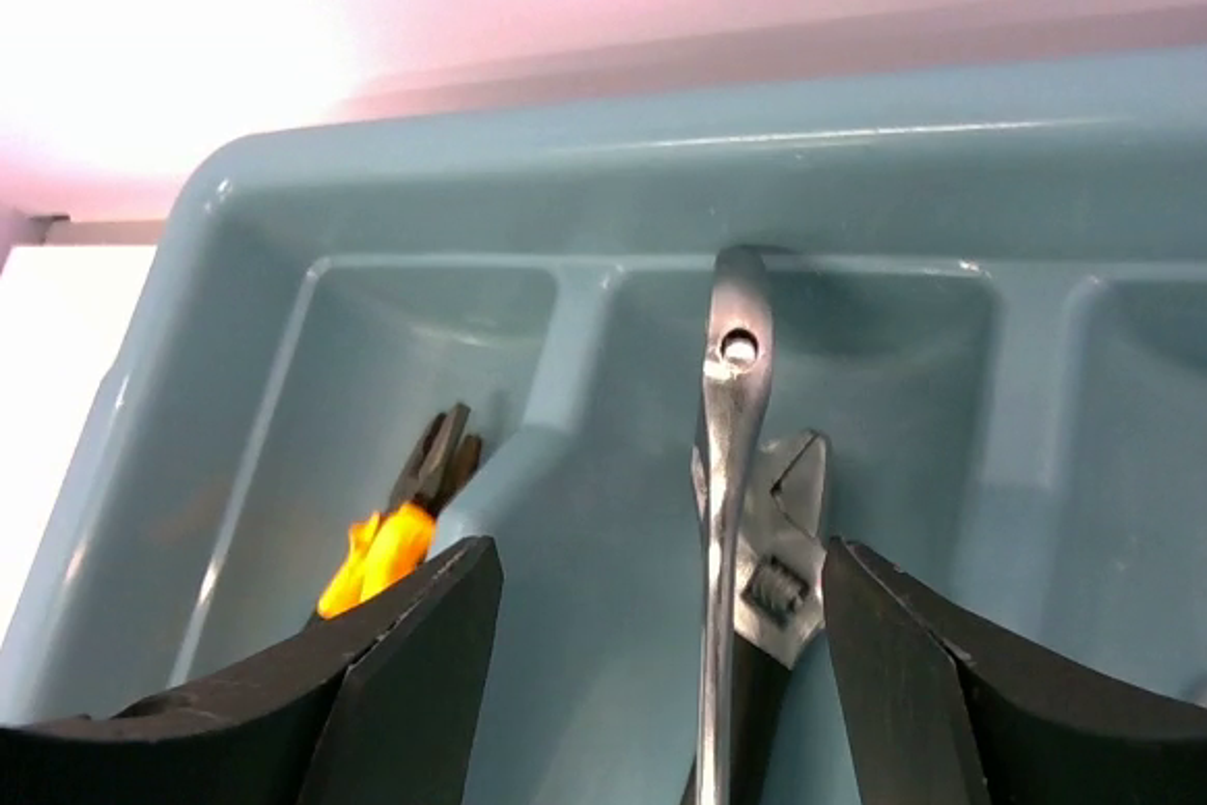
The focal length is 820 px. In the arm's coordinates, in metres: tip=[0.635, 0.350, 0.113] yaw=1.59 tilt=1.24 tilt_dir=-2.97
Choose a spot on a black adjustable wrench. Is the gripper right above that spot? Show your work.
Black adjustable wrench: at (787, 552)
Where the gripper would land: (737, 594)
Offset right in the image ≈ 0.002 m
Offset up in the image ≈ 0.016 m
Image right, in the arm's axes = (cos(yaw), sin(yaw)) = (cos(1.59), sin(1.59)) = (-0.019, 1.000)
Image up, in the arm's axes = (-sin(yaw), cos(yaw)) = (-1.000, -0.019)
Move = offset right × image right + offset up × image up = 0.002 × (-0.019, 1.000) + 0.016 × (-1.000, -0.019) = (-0.016, 0.002) m
New position = tip + move = (0.635, 0.350) + (-0.016, 0.002) = (0.619, 0.352) m
Length of the move = √((-0.016)² + 0.002²) = 0.016 m
Lined up (within 0.02 m)? 0.016 < 0.02, so yes
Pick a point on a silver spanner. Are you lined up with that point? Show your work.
Silver spanner: at (718, 571)
Where the gripper would land: (737, 594)
Offset right in the image ≈ -0.004 m
Offset up in the image ≈ 0.005 m
Image right, in the arm's axes = (cos(yaw), sin(yaw)) = (cos(1.59), sin(1.59)) = (-0.019, 1.000)
Image up, in the arm's axes = (-sin(yaw), cos(yaw)) = (-1.000, -0.019)
Move = offset right × image right + offset up × image up = -0.004 × (-0.019, 1.000) + 0.005 × (-1.000, -0.019) = (-0.005, -0.004) m
New position = tip + move = (0.635, 0.350) + (-0.005, -0.004) = (0.630, 0.346) m
Length of the move = √((-0.005)² + (-0.004)²) = 0.006 m
Lined up (within 0.02 m)? 0.006 < 0.02, so yes
